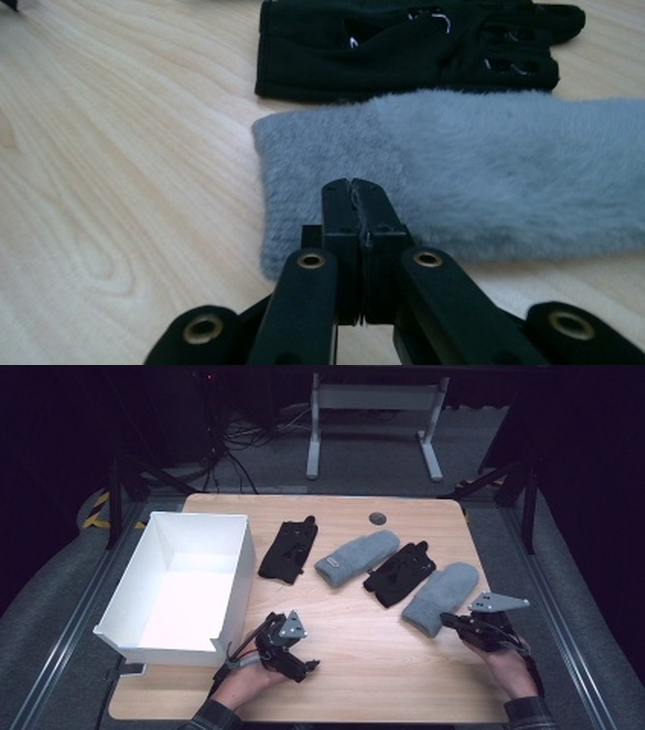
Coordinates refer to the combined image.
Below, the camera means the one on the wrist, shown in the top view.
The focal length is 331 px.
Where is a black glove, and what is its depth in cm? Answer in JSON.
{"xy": [411, 46], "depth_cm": 20.8}
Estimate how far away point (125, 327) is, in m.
0.137
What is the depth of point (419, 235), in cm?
12.2
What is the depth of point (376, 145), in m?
0.155
